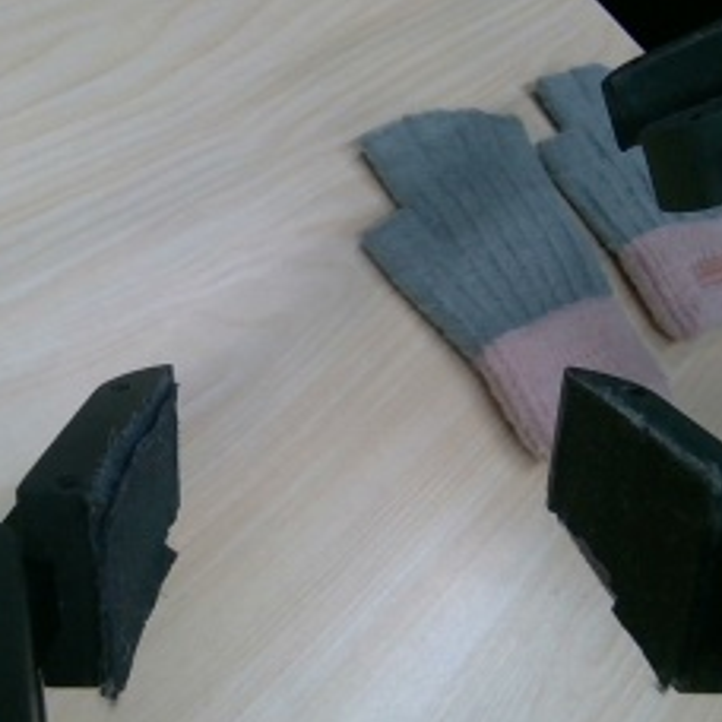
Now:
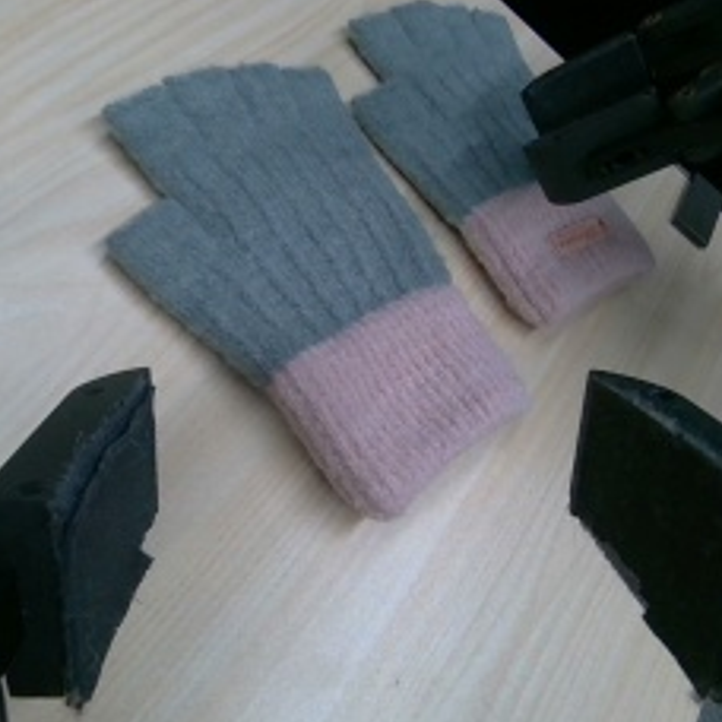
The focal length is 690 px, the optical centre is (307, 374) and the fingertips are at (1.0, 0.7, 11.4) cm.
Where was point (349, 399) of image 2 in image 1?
[539, 372]
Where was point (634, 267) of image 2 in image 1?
out of view
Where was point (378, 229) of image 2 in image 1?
[558, 248]
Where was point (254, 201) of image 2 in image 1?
[468, 216]
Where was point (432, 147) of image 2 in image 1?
[600, 186]
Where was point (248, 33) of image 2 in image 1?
[458, 83]
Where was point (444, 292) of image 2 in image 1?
[608, 302]
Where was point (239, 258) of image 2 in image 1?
[457, 258]
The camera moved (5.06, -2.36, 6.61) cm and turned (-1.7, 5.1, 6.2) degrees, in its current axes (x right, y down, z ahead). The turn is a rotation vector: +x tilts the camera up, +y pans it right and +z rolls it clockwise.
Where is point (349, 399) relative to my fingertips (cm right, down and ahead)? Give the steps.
Same point in image 1: (539, 372)
Lens distortion: small
With the camera's turn undone = (539, 372) rotated by (1.7, -5.1, -6.2) degrees = (470, 331)
Parallax in x = 470 - 349 = 121 px
Pixels from centre = 470 - 307 = 163 px
Depth = (focal length * move right - pixels from centre * move ahead) / parallax = (690 * 5.06 - 163 * 6.61) / 121 = (3491.4 - 1077.43) / 121 = 2413.97 / 121 = 20.0 cm
Right of the camera = (x - centre x) * depth / focal length = (349 - 307) * 20.0 / 690 = 1.2 cm
Down from the camera = (y - centre y) * depth / focal length = (399 - 374) * 20.0 / 690 = 0.7 cm
From the fingertips = (right, down, depth) - fingertips = (1.2, 0.7, 20.0) - (1.0, 0.7, 11.4) = (0.2, 0.0, 8.6) cm
Is that point where the fingertips would close? no
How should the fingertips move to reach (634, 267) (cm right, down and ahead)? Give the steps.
Same point in image 1: out of view, so can't triangulate
Depth by eye ~ 26.9 cm
Right of the camera = (x - centre x) * depth / focal length = (634 - 307) * 26.9 / 690 = 12.7 cm
Down from the camera = (y - centre y) * depth / focal length = (267 - 374) * 26.9 / 690 = -4.2 cm
From the fingertips = (right, down, depth) - fingertips = (12.7, -4.2, 26.9) - (1.0, 0.7, 11.4) = (11.7, -4.9, 15.5) cm
Is that point where the fingertips would close? no
